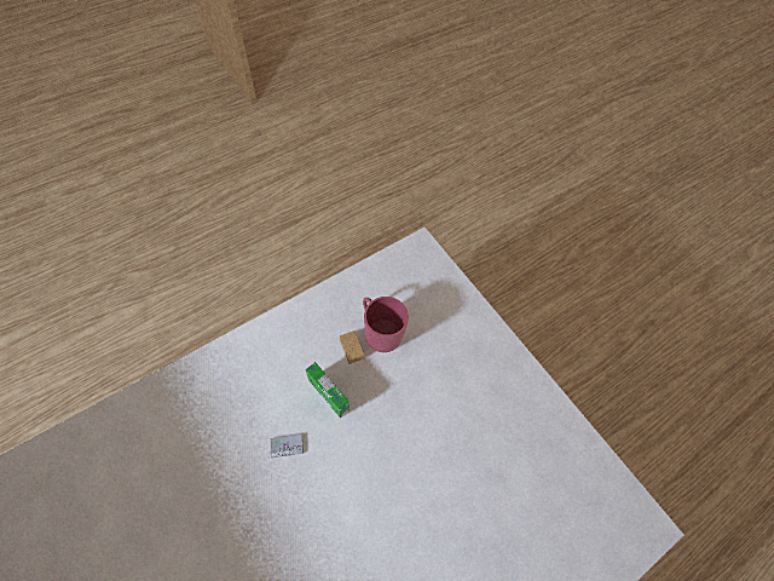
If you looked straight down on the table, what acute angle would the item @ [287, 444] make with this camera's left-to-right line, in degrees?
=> 8
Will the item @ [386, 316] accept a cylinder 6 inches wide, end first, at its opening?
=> no
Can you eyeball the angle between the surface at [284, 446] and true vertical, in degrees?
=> 90
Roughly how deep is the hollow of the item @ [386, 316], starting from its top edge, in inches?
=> 4
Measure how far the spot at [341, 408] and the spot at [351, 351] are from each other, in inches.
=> 6
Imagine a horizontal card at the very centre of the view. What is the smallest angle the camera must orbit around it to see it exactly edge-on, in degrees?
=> 62
